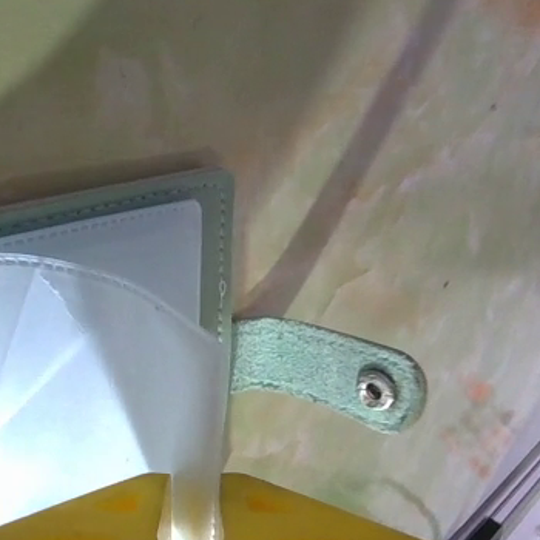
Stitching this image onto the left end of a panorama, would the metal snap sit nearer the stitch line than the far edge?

Yes

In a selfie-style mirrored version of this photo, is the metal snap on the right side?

No

